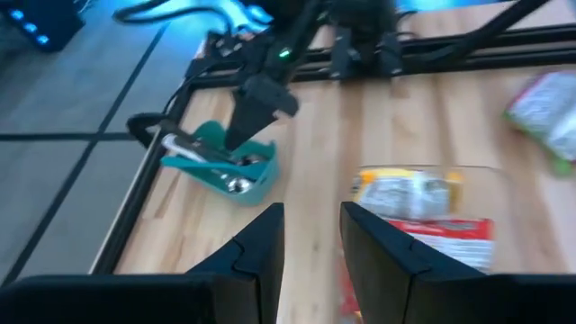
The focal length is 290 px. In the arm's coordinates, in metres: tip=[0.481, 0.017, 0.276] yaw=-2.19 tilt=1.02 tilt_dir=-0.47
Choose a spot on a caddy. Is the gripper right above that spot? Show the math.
Caddy: pixel (229, 171)
Spot straight below the gripper: below the picture
Offset right in the picture ≈ -0.163 m
Offset up in the picture ≈ 0.214 m
Picture right, in the arm's axes = (cos(yaw), sin(yaw)) = (cos(-2.19), sin(-2.19)) = (-0.580, -0.814)
Picture up, in the arm's axes = (-sin(yaw), cos(yaw)) = (0.814, -0.580)
Move = offset right × picture right + offset up × picture up = -0.163 × (-0.580, -0.814) + 0.214 × (0.814, -0.580) = (0.269, 0.009) m
New position = tip + move = (0.481, 0.017) + (0.269, 0.009) = (0.750, 0.026) m
Length of the move = √(0.269² + 0.009²) = 0.269 m
Lined up (within 0.02 m)? 0.269 ≥ 0.02, so no
